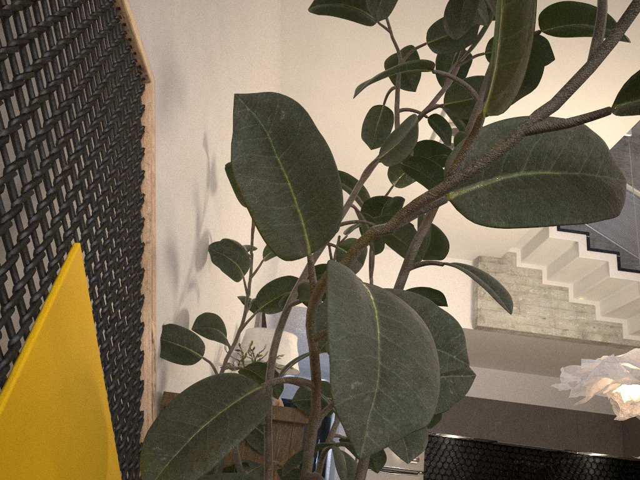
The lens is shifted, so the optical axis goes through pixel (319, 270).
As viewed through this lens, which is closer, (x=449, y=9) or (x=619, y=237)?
(x=449, y=9)

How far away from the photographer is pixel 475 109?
909 millimetres

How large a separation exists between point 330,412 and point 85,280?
1032 mm

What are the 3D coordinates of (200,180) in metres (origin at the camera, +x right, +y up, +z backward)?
(-0.37, 0.28, -1.73)

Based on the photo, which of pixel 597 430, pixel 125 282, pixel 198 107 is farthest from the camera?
pixel 597 430

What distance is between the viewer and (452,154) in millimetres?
526

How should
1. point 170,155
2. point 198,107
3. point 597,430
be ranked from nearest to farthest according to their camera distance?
point 170,155
point 198,107
point 597,430

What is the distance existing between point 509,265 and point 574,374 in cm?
298

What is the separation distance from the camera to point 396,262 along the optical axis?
637 cm

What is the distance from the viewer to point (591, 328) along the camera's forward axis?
6.04 meters

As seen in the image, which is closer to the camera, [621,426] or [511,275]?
[511,275]

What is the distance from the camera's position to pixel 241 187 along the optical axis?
53 centimetres

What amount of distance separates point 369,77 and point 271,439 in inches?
124

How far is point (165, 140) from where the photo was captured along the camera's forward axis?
130 centimetres

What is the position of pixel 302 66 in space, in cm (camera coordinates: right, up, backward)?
(-12, 137, -371)

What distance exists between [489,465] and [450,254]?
10.3 feet

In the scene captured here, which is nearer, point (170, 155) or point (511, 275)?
point (170, 155)

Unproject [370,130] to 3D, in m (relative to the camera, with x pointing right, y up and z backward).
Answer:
(0.14, 0.38, -1.52)

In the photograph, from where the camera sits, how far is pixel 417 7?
10.3 feet

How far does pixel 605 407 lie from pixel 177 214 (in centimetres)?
801

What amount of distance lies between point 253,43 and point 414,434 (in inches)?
82.8

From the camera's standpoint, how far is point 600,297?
19.7ft

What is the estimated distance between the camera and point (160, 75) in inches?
47.4
